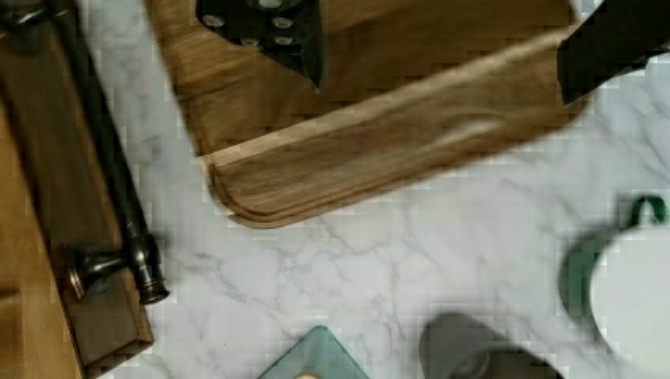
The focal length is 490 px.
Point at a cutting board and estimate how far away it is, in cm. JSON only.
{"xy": [438, 93], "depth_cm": 46.9}
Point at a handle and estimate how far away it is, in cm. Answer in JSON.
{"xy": [650, 199], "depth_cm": 46.8}
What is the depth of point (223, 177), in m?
0.470
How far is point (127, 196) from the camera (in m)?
0.404
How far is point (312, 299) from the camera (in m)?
0.476
